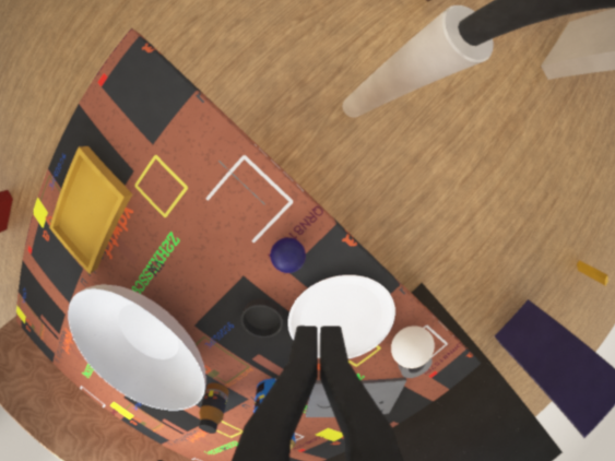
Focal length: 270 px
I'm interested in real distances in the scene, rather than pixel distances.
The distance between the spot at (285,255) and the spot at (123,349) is 37.1cm.
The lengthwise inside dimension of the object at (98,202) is 14.4cm.
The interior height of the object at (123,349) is 6.9cm.
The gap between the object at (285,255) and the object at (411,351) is 18.7cm.
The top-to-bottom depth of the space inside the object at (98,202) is 1.4cm.
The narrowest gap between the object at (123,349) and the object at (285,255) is 15.4cm.
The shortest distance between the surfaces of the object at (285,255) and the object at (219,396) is 28.1cm.
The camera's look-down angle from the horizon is 72 degrees.
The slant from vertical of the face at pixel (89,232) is 90 degrees.
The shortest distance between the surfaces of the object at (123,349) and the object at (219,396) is 2.4cm.
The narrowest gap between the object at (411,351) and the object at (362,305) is 1.3cm.
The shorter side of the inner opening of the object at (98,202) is 9.6cm.
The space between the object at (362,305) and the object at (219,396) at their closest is 18.3cm.
